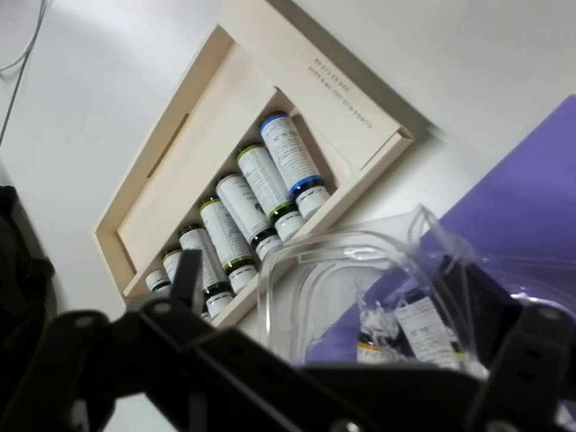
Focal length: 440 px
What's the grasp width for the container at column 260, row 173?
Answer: roughly 2.1 centimetres
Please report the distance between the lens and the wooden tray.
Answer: roughly 30.4 centimetres
